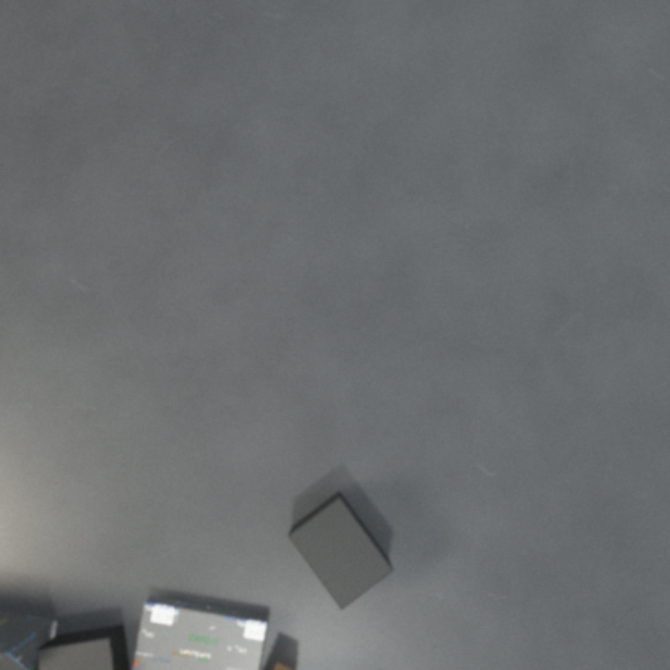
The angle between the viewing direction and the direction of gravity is 6 deg.
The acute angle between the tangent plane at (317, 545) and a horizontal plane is 0 deg.
